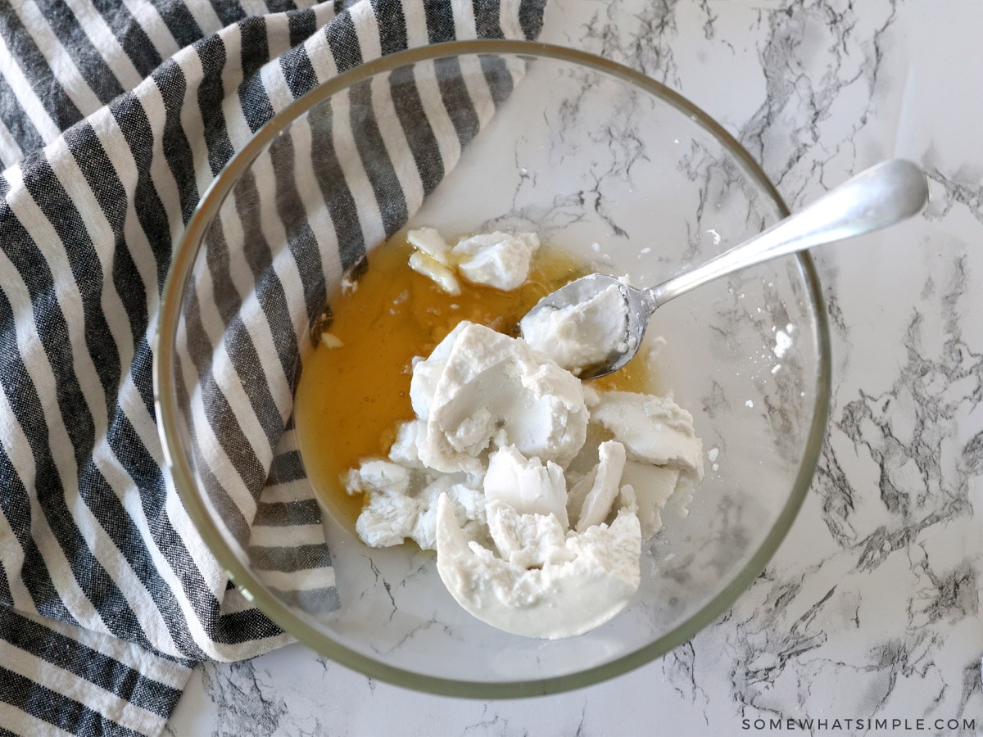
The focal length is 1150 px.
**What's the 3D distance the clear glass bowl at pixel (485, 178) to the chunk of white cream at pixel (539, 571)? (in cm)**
15.7cm or so.

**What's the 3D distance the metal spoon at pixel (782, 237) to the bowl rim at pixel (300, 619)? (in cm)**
19.8cm or so.

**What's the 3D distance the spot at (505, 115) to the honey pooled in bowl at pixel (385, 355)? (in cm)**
10.3cm or so.

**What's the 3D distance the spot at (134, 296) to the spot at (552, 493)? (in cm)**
17.5cm or so.

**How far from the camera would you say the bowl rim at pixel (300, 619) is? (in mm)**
The depth is 377mm.

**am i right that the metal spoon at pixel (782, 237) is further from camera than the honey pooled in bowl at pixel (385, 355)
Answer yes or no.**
No.

